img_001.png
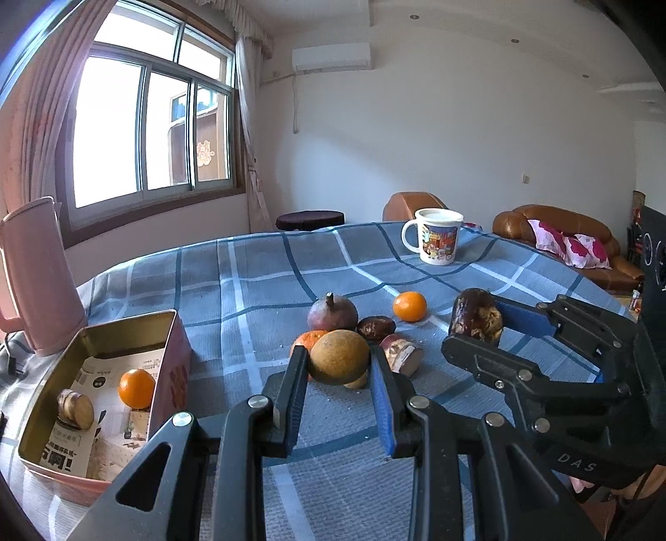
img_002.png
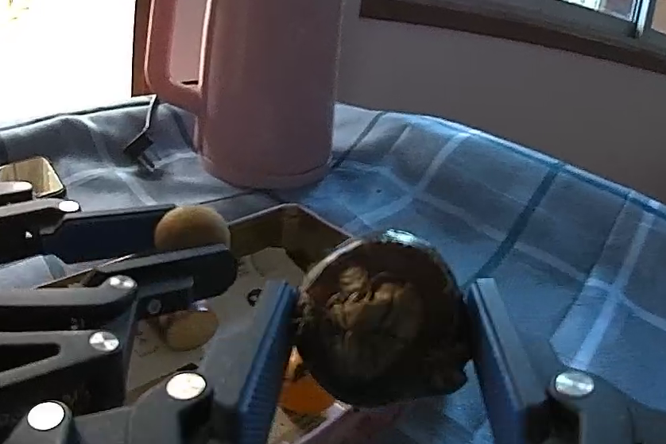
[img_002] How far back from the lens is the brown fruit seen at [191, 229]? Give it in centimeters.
about 16.0 centimeters
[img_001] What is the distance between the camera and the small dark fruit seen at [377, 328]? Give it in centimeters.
about 24.6 centimeters
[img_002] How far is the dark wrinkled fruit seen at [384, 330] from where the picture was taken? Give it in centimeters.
about 9.8 centimeters
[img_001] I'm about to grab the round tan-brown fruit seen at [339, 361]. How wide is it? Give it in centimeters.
about 2.7 centimeters
